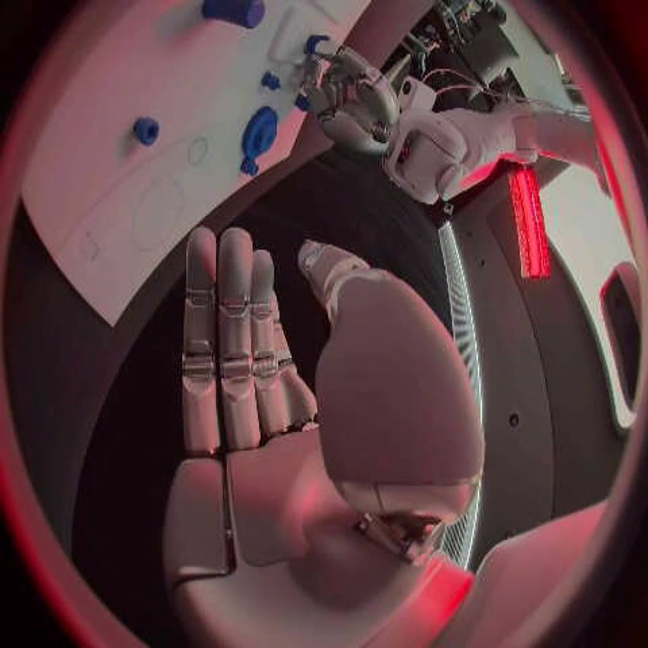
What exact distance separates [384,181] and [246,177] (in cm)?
194.0

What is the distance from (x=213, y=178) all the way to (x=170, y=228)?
72mm

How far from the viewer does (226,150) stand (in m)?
0.160

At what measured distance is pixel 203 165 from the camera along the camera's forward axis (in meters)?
0.143

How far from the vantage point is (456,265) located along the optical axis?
5.511 ft

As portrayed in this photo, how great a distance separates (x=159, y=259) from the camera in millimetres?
160

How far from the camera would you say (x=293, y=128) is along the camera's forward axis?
0.264 metres

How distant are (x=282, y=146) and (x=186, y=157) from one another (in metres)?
0.225

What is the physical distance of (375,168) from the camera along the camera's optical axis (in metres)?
1.684

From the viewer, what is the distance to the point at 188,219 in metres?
0.174

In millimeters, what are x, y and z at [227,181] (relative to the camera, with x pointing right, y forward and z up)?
(-126, 204, 158)

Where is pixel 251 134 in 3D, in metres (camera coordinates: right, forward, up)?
(-0.081, 0.167, 0.185)

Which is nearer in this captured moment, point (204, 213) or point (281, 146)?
point (204, 213)

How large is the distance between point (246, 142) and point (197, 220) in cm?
10.2

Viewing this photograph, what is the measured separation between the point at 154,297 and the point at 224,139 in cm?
19.0

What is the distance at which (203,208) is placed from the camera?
0.190m

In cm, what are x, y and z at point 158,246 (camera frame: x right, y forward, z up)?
(-17.4, 14.6, 6.8)

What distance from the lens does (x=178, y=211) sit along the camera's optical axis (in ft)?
0.491

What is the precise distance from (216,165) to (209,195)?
0.035 metres
